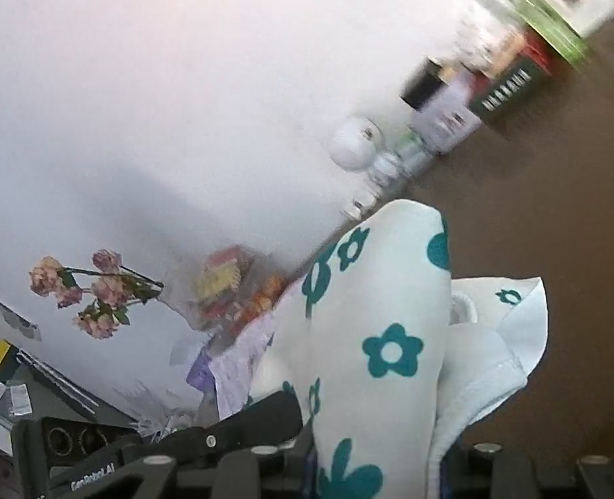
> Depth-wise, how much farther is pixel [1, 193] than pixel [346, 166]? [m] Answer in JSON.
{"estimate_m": 0.631}
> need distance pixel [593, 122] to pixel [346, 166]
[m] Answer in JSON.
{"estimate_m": 0.442}
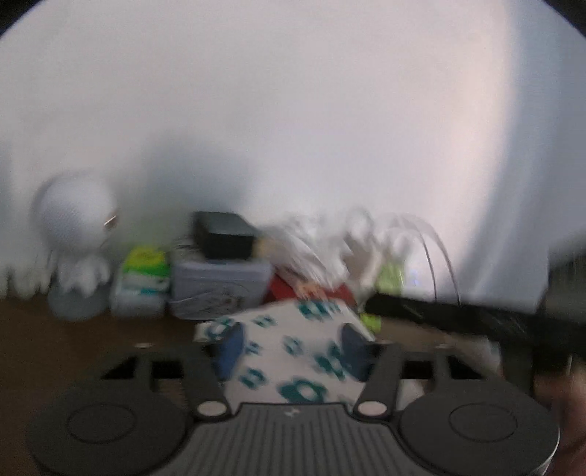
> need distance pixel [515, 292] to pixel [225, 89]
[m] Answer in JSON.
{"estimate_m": 1.152}
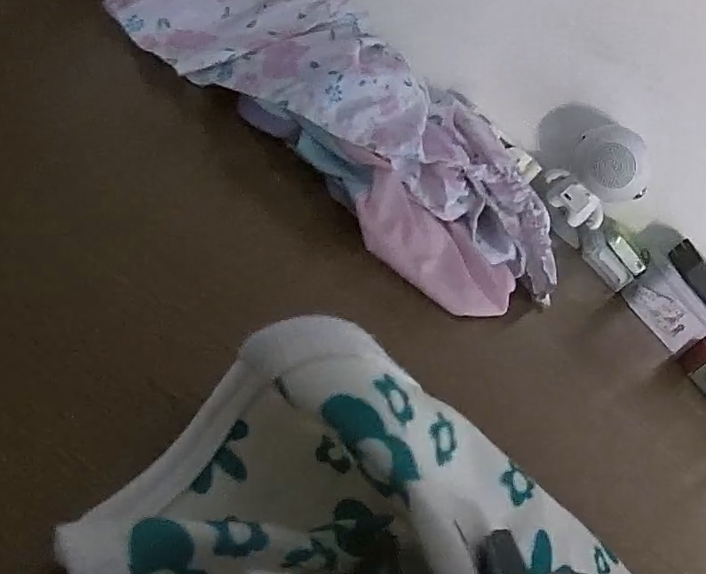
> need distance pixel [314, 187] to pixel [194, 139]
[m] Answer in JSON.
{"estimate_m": 0.070}
